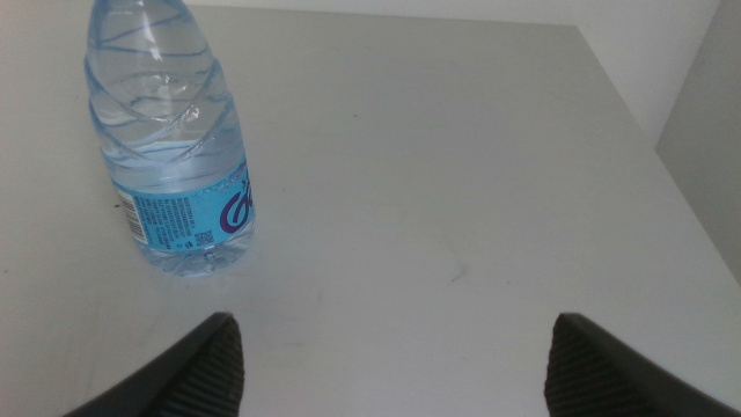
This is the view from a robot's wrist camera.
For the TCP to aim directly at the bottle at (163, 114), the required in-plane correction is 0.094 m left and 0.031 m up.
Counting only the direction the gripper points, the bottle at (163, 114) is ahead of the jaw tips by 0.120 m.
